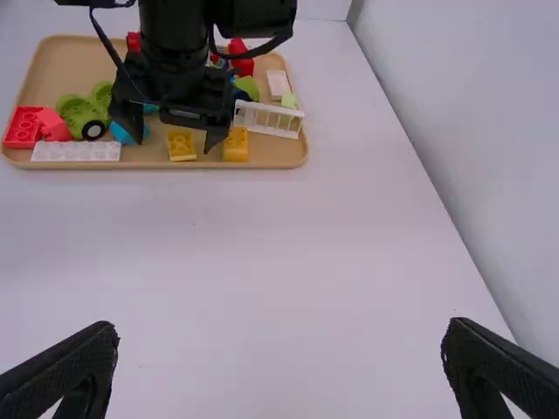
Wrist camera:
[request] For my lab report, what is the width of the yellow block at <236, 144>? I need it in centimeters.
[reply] Approx. 3.2 cm
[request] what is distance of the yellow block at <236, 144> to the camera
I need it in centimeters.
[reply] Approx. 45.0 cm
